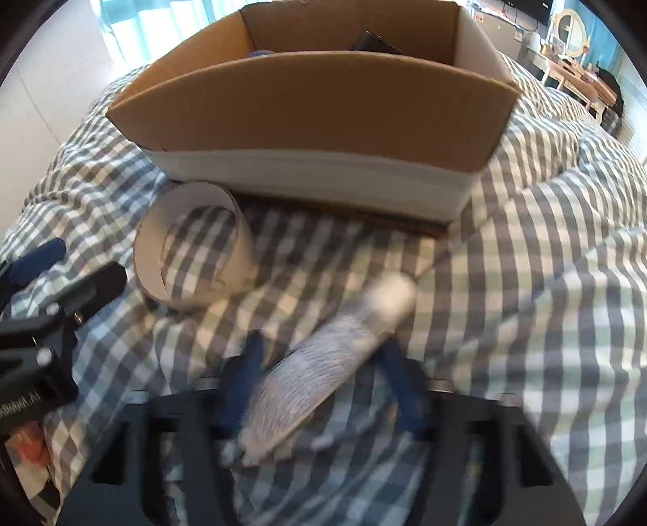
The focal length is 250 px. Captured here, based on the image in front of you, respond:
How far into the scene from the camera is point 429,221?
0.425 ft

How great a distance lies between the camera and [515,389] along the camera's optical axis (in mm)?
74

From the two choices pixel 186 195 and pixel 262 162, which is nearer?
pixel 262 162

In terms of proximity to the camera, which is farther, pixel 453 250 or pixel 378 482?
pixel 453 250

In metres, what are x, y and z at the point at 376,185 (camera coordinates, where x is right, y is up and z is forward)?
(0.025, 0.041, 0.112)

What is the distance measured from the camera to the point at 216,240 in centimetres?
15.5

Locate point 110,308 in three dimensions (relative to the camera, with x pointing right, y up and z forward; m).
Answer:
(-0.136, -0.024, 0.115)

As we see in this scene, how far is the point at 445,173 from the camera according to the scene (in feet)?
0.290

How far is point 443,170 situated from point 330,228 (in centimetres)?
8.2

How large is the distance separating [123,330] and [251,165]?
0.124 meters

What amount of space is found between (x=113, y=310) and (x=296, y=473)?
143 millimetres

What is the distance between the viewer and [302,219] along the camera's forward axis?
6.19 inches

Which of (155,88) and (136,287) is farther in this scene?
(136,287)

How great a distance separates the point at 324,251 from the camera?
0.152m

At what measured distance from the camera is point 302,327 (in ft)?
0.420

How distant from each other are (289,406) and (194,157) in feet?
0.460

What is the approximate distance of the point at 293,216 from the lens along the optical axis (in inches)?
6.24

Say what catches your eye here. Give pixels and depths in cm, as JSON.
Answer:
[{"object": "white tube", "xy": [324, 372], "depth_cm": 10.2}]
